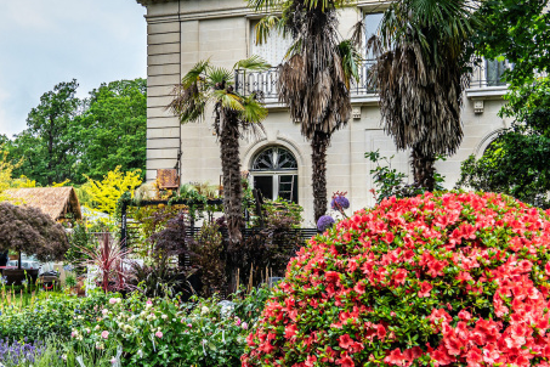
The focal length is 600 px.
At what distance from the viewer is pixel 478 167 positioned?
12.3m

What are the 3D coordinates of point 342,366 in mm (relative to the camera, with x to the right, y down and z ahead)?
(301, 829, 2773)

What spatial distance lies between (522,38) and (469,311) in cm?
749

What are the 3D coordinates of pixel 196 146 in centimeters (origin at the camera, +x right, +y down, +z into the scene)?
(-268, -125, 2016)

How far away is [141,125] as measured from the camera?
42.2m

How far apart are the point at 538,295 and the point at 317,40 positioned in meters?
11.4

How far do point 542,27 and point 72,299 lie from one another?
7782mm

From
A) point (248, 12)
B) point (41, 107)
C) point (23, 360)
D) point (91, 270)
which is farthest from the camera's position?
point (41, 107)

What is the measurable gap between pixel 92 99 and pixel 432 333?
50057 millimetres

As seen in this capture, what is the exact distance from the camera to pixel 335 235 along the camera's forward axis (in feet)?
10.8

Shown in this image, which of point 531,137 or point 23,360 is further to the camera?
point 531,137

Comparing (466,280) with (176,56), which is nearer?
(466,280)

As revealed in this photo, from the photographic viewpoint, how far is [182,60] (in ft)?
66.6

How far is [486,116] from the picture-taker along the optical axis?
1897 centimetres

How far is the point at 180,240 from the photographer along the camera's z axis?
38.0 feet

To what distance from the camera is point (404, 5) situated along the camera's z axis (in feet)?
32.6

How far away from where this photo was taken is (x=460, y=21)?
967 cm

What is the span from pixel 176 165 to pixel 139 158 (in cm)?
2198

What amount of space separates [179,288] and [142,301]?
2.65m

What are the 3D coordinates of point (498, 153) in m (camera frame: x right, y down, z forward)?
(3.94, -0.53, 11.28)

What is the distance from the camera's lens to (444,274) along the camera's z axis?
280 cm

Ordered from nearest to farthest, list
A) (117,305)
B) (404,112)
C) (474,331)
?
(474,331) < (117,305) < (404,112)

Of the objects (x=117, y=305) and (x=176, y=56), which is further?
(x=176, y=56)
